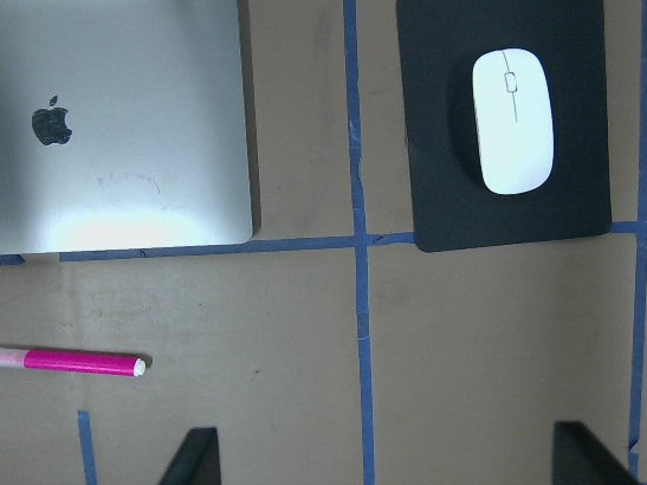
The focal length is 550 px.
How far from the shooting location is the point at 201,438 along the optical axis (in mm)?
142

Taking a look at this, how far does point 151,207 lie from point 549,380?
372 millimetres

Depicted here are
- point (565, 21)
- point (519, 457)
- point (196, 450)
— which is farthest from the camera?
point (519, 457)

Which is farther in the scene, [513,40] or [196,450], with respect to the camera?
[513,40]

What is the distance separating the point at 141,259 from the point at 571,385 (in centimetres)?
38.9

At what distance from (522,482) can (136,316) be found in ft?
1.225

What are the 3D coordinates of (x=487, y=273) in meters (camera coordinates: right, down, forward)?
(0.141, 0.027, 0.462)

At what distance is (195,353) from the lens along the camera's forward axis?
47.8 centimetres

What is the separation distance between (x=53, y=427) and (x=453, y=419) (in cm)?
35.3

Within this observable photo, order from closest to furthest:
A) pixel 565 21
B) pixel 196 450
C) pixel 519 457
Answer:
1. pixel 196 450
2. pixel 565 21
3. pixel 519 457

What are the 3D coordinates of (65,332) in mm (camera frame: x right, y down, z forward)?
(-220, 77, 478)

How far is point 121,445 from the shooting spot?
1.618 feet

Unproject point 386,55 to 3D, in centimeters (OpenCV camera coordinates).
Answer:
(5.0, -15.1, 43.6)

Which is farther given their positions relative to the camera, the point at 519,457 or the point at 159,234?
the point at 519,457

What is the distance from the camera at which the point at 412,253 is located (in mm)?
461

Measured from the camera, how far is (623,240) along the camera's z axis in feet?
1.494

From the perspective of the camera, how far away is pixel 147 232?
1.500 feet

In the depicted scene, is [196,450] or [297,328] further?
[297,328]

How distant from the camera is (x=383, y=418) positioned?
1.589 ft

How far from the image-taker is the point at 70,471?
49.8 centimetres

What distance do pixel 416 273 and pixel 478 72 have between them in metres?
0.170

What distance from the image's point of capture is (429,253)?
1.511ft

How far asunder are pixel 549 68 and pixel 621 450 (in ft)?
1.132
